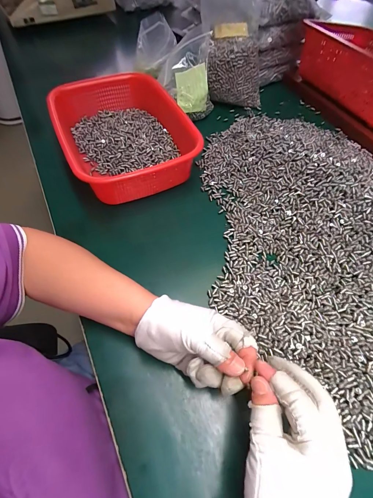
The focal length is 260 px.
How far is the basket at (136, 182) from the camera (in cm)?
46.0
